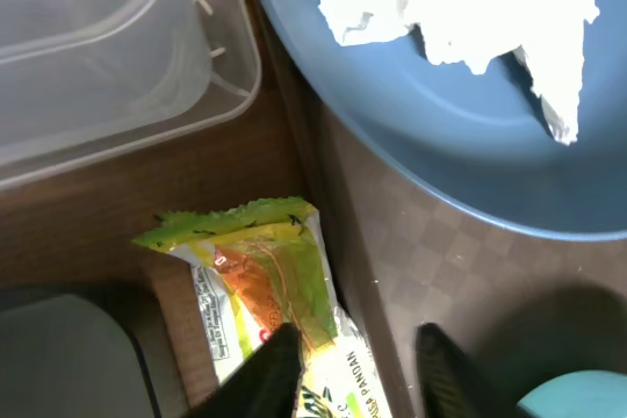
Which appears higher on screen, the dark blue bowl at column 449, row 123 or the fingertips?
The dark blue bowl at column 449, row 123.
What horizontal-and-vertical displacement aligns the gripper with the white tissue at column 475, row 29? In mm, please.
Right by 41 mm, then up by 71 mm.
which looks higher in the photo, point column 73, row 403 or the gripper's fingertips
The gripper's fingertips.
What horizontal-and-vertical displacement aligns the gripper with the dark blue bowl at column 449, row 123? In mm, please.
Right by 37 mm, then up by 38 mm.
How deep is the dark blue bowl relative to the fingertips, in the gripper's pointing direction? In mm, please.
76 mm.
